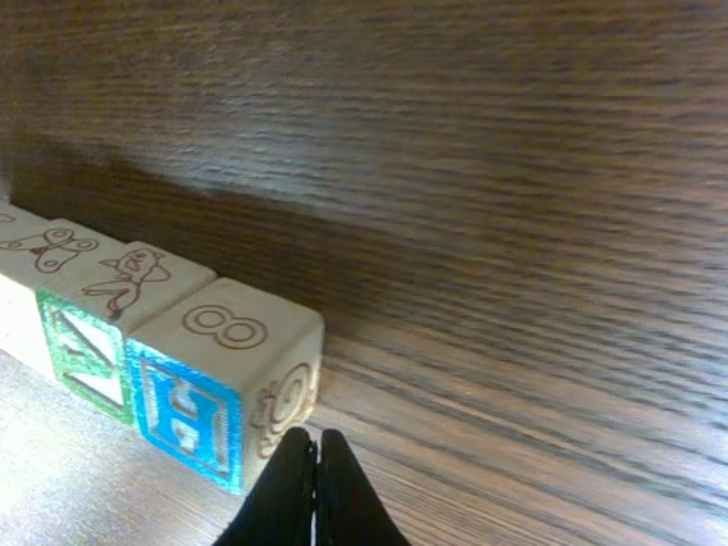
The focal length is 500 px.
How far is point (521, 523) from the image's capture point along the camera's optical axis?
112 millimetres

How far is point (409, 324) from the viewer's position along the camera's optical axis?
10.4 centimetres

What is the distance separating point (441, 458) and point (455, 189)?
0.204ft

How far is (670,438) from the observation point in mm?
90

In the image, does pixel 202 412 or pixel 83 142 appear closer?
pixel 202 412

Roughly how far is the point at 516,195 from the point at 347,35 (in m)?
0.04

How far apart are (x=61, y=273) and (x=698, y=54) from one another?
12.7 centimetres

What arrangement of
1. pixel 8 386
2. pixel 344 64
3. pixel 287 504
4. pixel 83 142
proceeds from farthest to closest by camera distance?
pixel 8 386
pixel 83 142
pixel 344 64
pixel 287 504

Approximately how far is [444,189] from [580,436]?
5.3 cm

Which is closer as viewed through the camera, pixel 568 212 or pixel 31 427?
pixel 568 212

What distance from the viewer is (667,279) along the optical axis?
80 mm

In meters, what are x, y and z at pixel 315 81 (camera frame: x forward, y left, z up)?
(0.092, 0.009, 0.036)

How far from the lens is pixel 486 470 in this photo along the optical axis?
110 millimetres

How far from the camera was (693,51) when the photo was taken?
2.69 inches

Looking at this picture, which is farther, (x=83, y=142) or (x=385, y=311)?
(x=83, y=142)

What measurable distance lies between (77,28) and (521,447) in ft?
0.46

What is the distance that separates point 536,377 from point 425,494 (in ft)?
0.15

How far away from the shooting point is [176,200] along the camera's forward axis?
0.393 ft

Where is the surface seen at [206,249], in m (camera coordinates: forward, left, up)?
(0.121, 0.040, 0.006)

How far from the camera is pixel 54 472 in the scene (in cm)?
23.2

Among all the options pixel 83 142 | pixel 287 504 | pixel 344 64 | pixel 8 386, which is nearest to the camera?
pixel 287 504

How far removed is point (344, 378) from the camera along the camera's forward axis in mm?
118

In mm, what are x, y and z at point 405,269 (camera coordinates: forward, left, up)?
(99, -8, 1)
